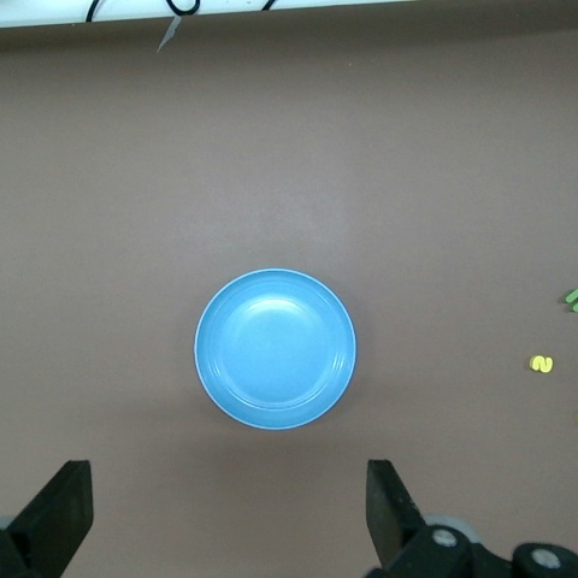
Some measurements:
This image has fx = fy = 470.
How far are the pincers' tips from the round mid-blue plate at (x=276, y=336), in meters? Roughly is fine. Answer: About 0.43 m
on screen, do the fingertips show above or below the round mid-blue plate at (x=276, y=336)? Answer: Below
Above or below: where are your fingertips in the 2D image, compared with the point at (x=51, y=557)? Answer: Above
